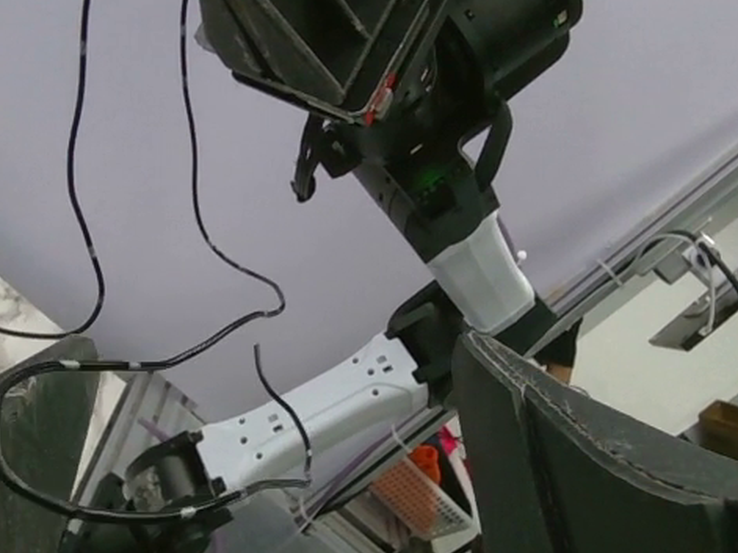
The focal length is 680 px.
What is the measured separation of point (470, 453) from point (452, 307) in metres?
0.451

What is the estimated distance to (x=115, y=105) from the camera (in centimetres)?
73.8

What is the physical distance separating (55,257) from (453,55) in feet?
2.090

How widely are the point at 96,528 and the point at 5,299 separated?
0.297 metres

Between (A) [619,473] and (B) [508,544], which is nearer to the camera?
(A) [619,473]

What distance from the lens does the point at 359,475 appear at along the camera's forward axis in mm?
915

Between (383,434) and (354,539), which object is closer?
(383,434)

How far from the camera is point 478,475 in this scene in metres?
0.133

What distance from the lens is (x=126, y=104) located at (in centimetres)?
74.0

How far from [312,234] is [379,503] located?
0.572 metres

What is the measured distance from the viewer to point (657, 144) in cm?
80.0

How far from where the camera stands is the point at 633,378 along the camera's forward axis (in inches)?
115.79

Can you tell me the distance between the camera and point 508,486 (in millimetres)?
116

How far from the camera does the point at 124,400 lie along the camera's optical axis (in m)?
0.782

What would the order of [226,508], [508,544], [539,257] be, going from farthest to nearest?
[539,257], [226,508], [508,544]

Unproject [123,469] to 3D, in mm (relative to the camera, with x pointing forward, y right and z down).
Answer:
(698, -260, 203)

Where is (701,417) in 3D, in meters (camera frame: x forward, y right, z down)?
(2.695, 1.256, 0.535)

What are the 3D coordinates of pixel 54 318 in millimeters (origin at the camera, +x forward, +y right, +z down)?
(821, -396, 53)

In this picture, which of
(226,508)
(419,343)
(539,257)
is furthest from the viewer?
(539,257)

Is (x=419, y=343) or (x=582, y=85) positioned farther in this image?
(x=582, y=85)

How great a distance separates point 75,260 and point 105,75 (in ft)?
0.741

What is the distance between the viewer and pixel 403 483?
3.788 ft

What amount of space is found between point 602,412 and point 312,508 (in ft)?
2.910
